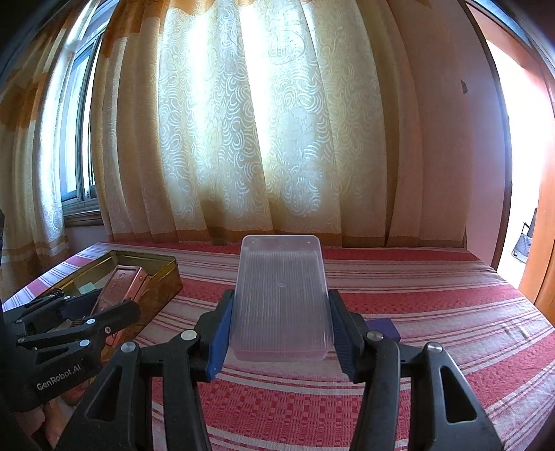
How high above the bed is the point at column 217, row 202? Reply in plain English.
Measured up from the bed, the point at column 217, row 202 is at 4.1 in.

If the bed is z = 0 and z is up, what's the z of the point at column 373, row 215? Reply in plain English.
Relative to the bed, the height of the point at column 373, row 215 is 3.1 in.

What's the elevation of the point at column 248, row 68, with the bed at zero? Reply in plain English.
The point at column 248, row 68 is 16.4 in above the bed.

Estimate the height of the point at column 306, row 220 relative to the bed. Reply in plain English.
Relative to the bed, the height of the point at column 306, row 220 is 2.5 in.

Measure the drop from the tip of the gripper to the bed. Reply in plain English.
The tool tip's height over the bed is 4.1 in.

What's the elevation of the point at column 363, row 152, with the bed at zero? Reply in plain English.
The point at column 363, row 152 is 8.4 in above the bed.

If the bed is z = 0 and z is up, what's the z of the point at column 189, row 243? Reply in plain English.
Measured up from the bed, the point at column 189, row 243 is at 0.0 in.

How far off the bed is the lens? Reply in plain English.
The lens's height over the bed is 7.2 in.

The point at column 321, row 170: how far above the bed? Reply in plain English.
The point at column 321, row 170 is 6.8 in above the bed.

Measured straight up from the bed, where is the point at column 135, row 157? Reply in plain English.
The point at column 135, row 157 is 9.9 in above the bed.

